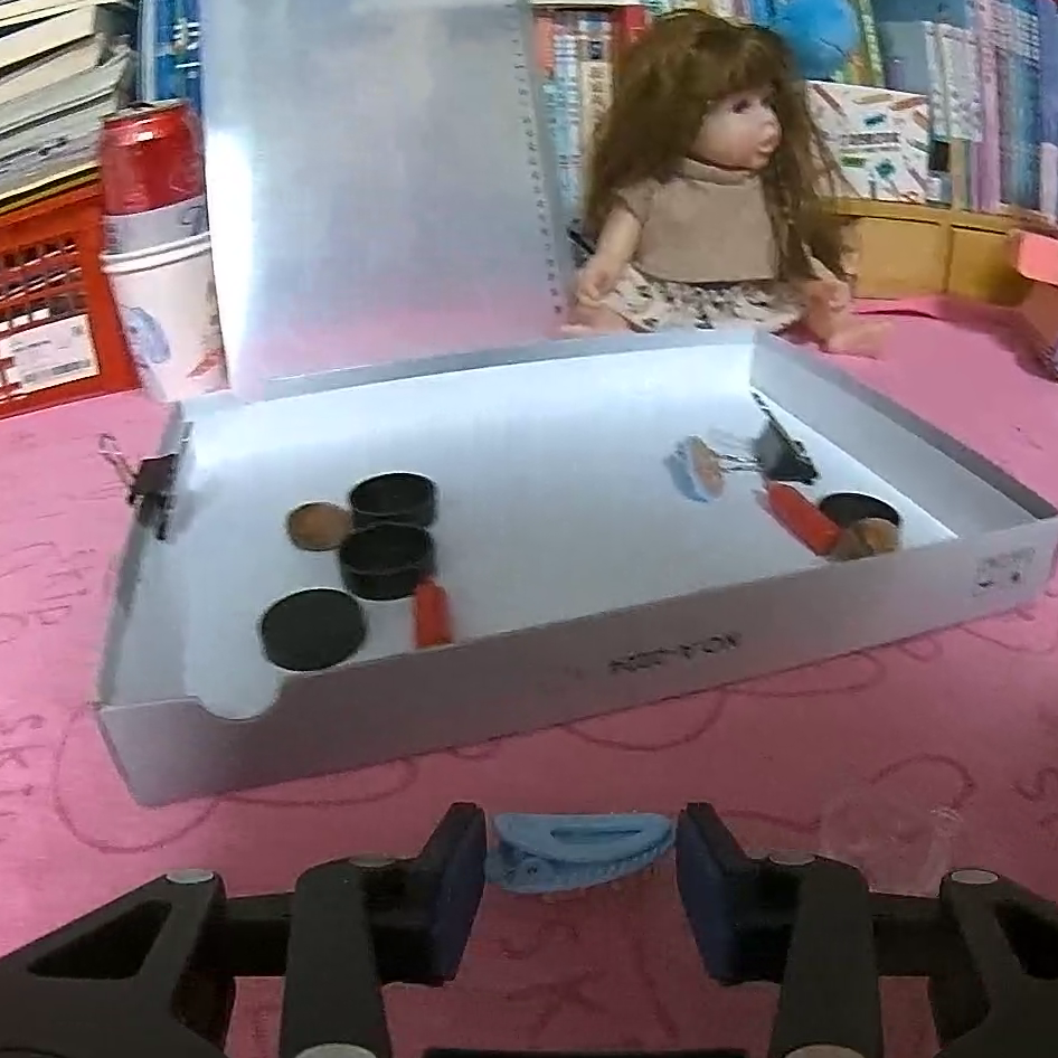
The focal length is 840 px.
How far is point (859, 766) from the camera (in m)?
0.211
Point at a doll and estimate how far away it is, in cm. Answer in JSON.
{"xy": [704, 220], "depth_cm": 49.2}
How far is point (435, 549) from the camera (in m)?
0.283
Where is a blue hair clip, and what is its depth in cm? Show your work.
Pixel: (575, 852)
Endpoints: (580, 815), (580, 890)
Apparent size = 890 - 815 = 75 px
Actual size: about 1.5 cm
Distance from the camera = focal length * actual size / apparent size = 840 * 1.5 / 75 = 16.8 cm
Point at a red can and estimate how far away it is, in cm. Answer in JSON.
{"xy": [150, 159], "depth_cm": 36.4}
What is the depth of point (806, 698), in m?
0.232
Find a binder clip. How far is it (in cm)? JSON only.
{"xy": [784, 452], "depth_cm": 34.0}
